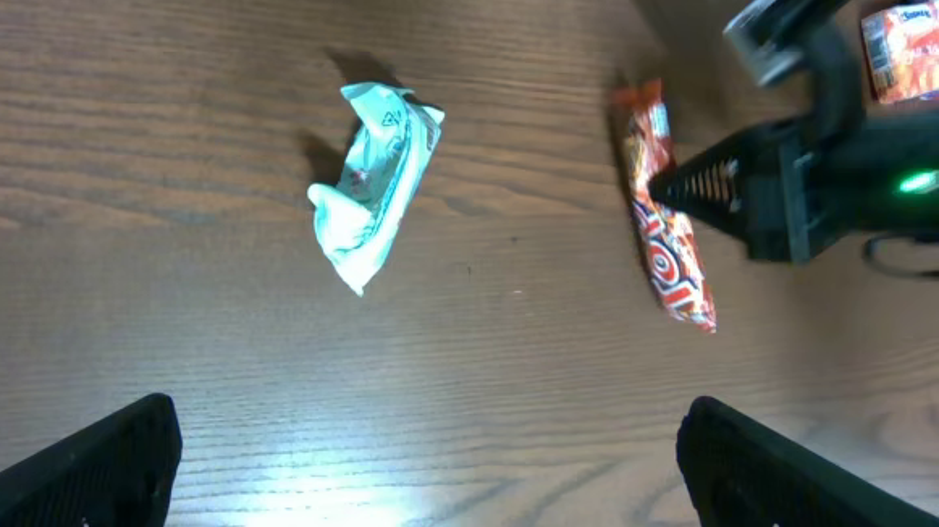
Along the tool axis, the red pack at 668,233 sits beyond the tool tip by 0.261 meters.
Relative to the gripper, the red pack at 668,233 is on the right.
